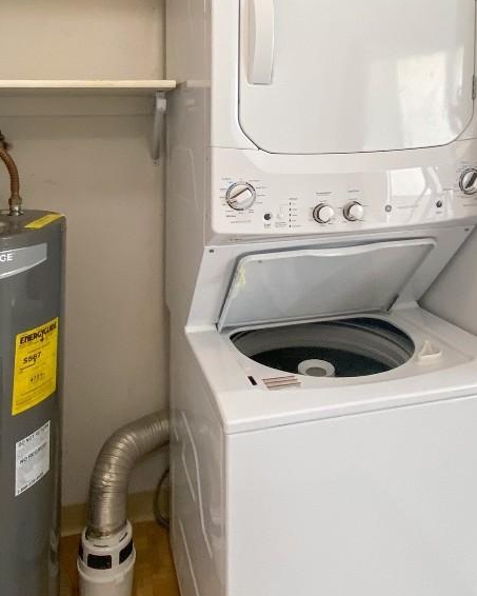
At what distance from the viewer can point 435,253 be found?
139 cm

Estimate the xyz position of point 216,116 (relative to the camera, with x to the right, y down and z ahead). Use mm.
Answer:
(-41, -332, 1057)

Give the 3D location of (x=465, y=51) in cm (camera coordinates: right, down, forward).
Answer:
(47, -51, 123)

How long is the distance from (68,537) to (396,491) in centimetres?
120

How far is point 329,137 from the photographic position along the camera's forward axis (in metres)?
1.13

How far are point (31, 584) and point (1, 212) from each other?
877mm

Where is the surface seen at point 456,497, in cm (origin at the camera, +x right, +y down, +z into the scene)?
(43, 40, 115)

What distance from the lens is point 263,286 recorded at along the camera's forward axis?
4.33ft

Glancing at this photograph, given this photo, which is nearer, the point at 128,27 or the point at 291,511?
the point at 291,511

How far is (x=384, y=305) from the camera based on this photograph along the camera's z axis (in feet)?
5.09

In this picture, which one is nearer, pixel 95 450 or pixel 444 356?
pixel 444 356

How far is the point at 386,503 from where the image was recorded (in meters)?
1.09

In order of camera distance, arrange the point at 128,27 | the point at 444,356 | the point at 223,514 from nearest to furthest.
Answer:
the point at 223,514
the point at 444,356
the point at 128,27

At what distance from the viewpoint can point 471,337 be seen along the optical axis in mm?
1354

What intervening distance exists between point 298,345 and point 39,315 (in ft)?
2.21

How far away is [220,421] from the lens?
3.30ft

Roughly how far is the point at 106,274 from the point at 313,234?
0.79 meters

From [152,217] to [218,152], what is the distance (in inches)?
27.3

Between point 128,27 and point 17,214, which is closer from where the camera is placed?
point 17,214

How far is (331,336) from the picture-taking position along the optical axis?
154 centimetres

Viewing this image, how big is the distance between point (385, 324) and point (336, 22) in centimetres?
73

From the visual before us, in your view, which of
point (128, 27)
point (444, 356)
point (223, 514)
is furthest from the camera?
point (128, 27)

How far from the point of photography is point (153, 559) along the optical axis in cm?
176
